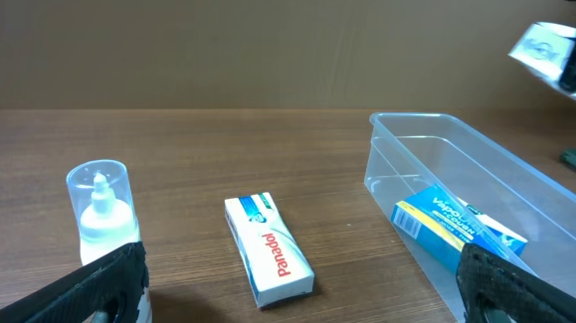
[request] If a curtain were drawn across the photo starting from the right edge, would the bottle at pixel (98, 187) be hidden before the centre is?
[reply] No.
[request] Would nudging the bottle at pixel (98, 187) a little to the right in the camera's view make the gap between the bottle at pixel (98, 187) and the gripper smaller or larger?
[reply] Smaller.
